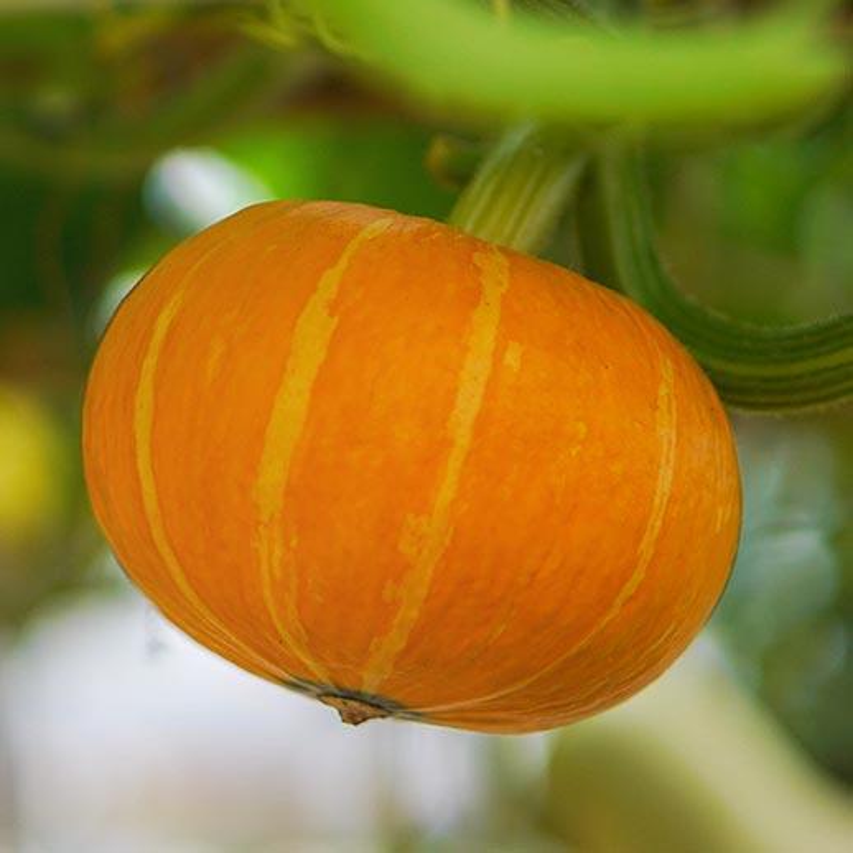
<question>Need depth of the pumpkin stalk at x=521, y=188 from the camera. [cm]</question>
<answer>71 cm</answer>
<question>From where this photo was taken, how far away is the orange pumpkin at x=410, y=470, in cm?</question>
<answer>63 cm</answer>
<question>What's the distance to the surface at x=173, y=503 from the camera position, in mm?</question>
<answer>659 mm</answer>
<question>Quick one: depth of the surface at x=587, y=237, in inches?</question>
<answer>30 in</answer>
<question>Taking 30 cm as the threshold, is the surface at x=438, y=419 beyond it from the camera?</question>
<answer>Yes</answer>
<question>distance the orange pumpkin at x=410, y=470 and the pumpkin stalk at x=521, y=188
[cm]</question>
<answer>12 cm</answer>
